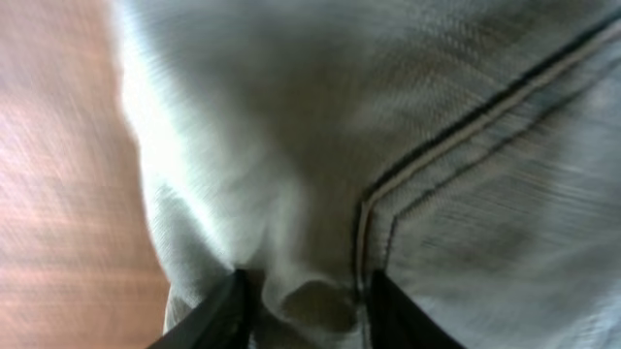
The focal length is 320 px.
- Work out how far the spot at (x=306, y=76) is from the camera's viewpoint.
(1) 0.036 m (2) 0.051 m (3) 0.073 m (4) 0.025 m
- (3)
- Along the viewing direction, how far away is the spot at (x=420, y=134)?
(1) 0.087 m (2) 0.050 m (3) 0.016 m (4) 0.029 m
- (1)
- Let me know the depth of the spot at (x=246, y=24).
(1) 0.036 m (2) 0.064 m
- (2)
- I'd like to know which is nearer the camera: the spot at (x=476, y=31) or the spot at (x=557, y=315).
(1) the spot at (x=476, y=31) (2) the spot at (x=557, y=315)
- (1)
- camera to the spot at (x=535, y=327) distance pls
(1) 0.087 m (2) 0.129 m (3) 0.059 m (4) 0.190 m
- (2)
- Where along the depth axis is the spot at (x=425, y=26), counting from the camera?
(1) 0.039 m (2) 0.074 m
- (2)
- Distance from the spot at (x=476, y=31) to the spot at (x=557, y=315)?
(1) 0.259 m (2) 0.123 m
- (2)
